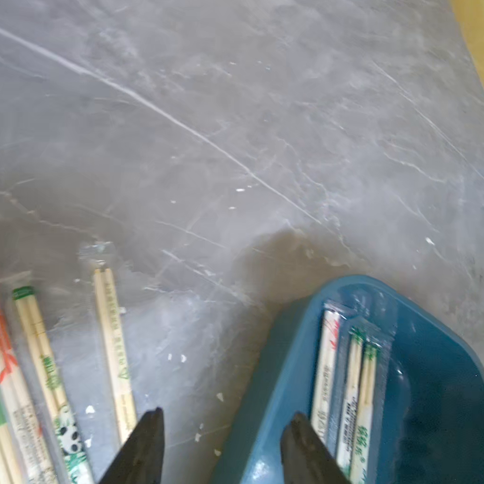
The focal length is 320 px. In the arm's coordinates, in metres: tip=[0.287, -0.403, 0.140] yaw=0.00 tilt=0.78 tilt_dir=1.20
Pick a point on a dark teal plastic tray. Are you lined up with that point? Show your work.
Dark teal plastic tray: at (437, 437)
Spot straight below the gripper: (153, 380)
Offset right in the image ≈ 0.207 m
Offset up in the image ≈ -0.043 m
Image right, in the arm's axes = (cos(yaw), sin(yaw)) = (cos(0.00), sin(0.00)) = (1.000, 0.000)
Image up, in the arm's axes = (-sin(yaw), cos(yaw)) = (0.000, 1.000)
Move = offset right * image right + offset up * image up = 0.207 * (1.000, 0.000) + (-0.043) * (0.000, 1.000) = (0.207, -0.043) m
Goal = tip + move = (0.287, -0.403) + (0.207, -0.043) = (0.494, -0.446) m
Length of the move = sqrt(0.207^2 + (-0.043)^2) = 0.211 m
Lined up (within 0.02 m)? 0.211 >= 0.02, so no
